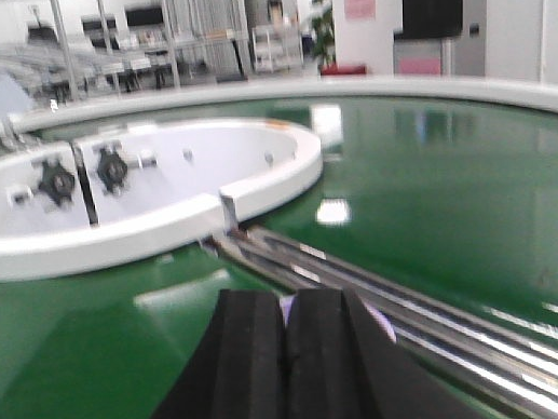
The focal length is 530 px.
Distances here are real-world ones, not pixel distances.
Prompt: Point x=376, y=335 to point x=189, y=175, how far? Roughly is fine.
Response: 105 cm

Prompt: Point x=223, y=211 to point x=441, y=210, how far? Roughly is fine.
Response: 27 cm

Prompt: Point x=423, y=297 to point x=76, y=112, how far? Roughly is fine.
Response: 131 cm

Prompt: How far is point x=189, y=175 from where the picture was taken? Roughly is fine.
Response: 113 cm

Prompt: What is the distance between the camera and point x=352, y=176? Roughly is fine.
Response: 81 cm

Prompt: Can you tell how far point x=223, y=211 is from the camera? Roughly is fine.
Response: 66 cm

